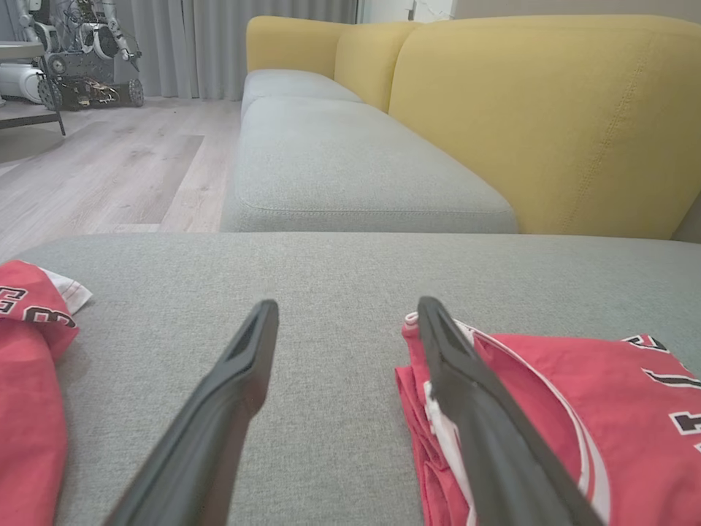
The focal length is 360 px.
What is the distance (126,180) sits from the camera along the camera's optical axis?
4.922ft

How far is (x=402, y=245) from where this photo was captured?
431 mm

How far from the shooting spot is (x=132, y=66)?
281.5cm

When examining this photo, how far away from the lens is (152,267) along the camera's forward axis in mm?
345

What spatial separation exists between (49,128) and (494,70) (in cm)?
250.2

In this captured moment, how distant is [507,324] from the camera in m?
0.303

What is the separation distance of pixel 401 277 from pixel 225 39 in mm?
3677

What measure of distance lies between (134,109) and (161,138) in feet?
3.059

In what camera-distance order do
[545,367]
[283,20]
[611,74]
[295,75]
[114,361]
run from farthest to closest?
[283,20], [295,75], [611,74], [114,361], [545,367]

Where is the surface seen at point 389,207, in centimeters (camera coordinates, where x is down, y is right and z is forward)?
(-9.7, 6.9, 63.2)

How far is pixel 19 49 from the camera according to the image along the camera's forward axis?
1517 mm

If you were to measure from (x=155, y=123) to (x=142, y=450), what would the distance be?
2.712 m

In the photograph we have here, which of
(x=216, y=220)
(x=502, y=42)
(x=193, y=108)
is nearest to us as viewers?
(x=502, y=42)

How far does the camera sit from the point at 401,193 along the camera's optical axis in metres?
0.658

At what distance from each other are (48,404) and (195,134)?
2.373 meters

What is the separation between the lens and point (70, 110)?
2527mm

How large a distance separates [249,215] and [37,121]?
2.133 meters

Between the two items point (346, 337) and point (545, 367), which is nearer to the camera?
point (545, 367)

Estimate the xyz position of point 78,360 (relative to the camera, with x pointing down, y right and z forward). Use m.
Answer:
(0.068, -0.189, 0.237)

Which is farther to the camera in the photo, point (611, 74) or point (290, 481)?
point (611, 74)

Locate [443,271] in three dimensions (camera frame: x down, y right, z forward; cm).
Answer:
(0.9, 9.7, 37.3)

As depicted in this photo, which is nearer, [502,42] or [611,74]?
[611,74]

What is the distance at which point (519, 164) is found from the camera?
766 millimetres
